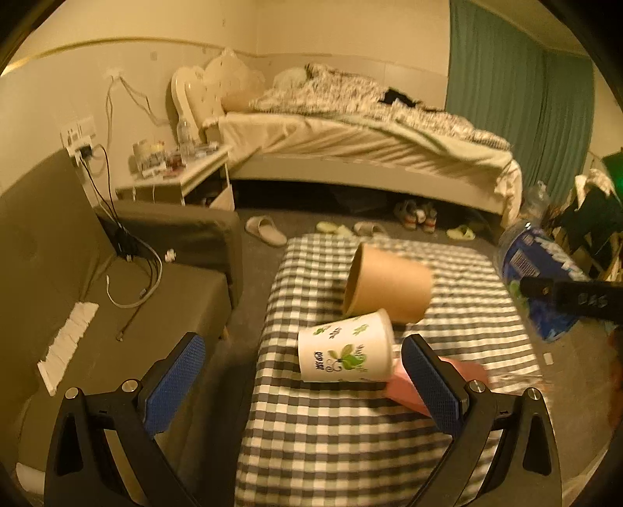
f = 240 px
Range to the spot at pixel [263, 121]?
107.2 cm
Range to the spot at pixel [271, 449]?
16.9 cm
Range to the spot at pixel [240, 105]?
118.2 cm
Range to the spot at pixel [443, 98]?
179.3 cm
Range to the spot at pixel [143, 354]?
42.6 cm
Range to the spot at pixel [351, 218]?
139.4 cm
